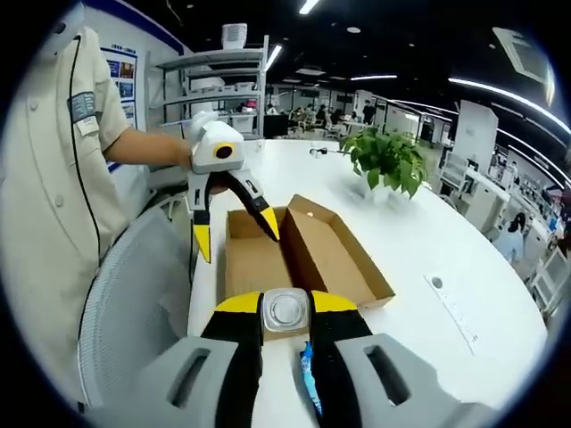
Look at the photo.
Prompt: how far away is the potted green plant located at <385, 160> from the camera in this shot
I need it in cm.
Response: 58.8

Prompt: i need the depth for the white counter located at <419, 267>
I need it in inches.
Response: 16.2

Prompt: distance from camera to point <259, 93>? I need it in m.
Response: 1.872

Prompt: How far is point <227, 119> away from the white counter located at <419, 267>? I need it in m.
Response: 2.458

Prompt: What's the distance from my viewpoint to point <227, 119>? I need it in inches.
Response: 84.2

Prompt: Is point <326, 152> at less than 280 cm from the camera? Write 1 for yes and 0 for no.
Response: 1

